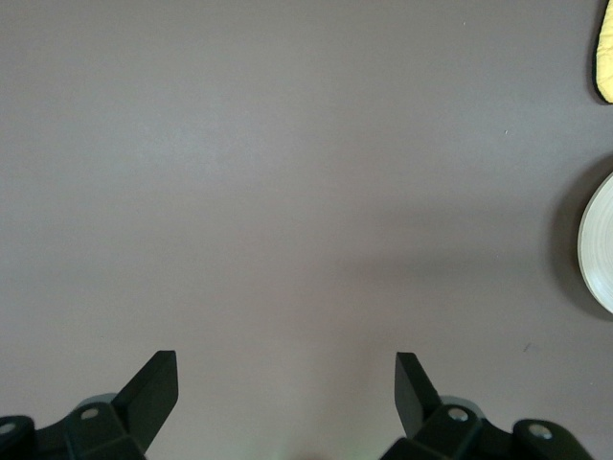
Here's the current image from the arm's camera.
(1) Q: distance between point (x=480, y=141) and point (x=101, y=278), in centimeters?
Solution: 68.6 centimeters.
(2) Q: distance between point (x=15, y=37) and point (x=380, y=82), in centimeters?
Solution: 58.4 centimeters.
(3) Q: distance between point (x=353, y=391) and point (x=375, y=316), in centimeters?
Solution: 14.9 centimeters.
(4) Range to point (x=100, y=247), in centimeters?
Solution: 64.1 centimeters.
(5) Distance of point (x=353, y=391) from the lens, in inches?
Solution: 26.6 inches.
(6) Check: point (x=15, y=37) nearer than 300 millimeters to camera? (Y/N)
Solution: N.
